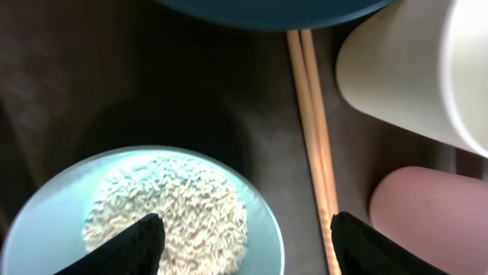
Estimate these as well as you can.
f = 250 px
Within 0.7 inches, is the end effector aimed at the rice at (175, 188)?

no

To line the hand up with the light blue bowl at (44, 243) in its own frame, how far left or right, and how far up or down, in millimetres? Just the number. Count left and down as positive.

93, 22

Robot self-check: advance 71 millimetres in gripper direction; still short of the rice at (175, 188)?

no

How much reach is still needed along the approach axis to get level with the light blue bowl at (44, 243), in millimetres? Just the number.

10

